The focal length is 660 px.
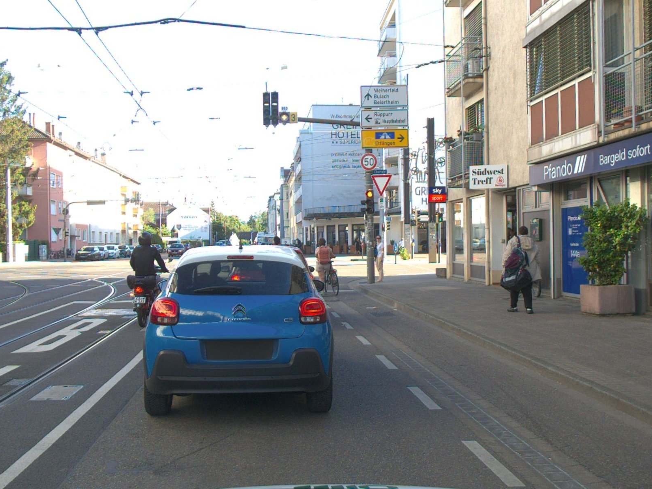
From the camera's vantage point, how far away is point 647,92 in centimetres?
1161

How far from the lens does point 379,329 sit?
39.4 feet

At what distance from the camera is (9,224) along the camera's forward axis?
58196mm

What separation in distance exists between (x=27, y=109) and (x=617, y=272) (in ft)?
193

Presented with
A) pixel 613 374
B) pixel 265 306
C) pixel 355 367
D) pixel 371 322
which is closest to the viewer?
pixel 265 306

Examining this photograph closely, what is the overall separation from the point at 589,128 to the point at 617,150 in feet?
2.93

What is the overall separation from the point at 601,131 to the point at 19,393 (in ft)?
33.2

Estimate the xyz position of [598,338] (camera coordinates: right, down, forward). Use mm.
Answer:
(3703, 1221, 9052)

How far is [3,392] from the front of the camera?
6787mm

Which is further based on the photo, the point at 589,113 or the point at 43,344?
the point at 589,113

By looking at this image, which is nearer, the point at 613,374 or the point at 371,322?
the point at 613,374

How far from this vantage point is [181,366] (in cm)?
546

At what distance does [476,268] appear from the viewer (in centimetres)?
2063

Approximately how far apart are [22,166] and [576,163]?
6459 cm

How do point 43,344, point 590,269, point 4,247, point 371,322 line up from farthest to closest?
point 4,247
point 371,322
point 590,269
point 43,344

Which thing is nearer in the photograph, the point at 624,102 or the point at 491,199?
the point at 624,102

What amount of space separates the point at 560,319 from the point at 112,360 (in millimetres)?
7243

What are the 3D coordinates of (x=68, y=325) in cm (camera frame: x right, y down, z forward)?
(-485, 145, 1230)

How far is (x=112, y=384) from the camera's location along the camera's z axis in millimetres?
7168

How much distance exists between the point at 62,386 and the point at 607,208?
30.1ft

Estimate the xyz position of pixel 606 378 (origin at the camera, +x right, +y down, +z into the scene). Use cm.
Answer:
(287, 132, 683)

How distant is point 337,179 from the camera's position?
244ft

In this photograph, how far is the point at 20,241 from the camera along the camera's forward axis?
213 ft
